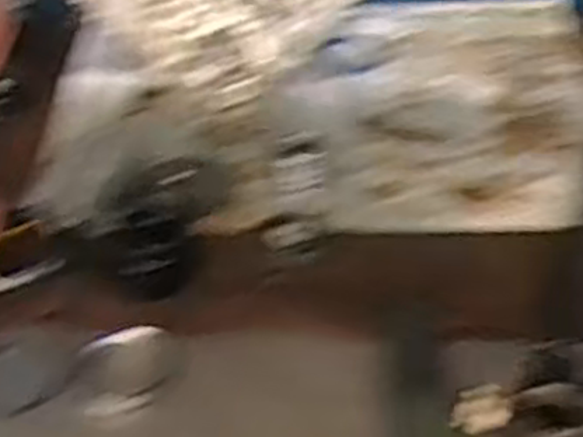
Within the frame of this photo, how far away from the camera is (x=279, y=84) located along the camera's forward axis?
1.829 feet

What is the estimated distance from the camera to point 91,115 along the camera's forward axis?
54.8 centimetres

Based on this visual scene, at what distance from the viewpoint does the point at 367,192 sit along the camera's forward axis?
490mm

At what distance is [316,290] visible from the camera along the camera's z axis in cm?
44.2

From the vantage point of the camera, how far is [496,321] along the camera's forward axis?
432 millimetres

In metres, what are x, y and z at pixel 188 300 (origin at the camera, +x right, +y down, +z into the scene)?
(-0.043, 0.034, 0.427)

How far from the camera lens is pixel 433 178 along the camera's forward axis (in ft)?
1.628

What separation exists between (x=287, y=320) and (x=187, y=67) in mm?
182

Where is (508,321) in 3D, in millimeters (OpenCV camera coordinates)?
(94, 44, 431)

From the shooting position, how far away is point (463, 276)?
44.8 cm

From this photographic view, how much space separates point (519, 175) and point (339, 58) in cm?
14.4

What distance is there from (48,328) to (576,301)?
226 millimetres

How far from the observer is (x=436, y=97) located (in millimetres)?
541

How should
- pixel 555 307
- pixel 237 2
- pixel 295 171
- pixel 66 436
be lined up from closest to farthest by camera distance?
pixel 66 436, pixel 555 307, pixel 295 171, pixel 237 2

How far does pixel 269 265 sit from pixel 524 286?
114mm

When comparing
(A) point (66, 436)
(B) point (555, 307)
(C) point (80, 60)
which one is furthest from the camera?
(C) point (80, 60)

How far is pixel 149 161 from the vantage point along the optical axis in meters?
0.510

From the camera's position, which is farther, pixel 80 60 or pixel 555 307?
pixel 80 60

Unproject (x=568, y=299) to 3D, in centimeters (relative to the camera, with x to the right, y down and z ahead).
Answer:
(12.1, 3.5, 43.3)

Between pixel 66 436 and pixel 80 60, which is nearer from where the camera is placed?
pixel 66 436

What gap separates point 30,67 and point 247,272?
21.9cm

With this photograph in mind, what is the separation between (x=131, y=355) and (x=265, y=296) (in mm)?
64
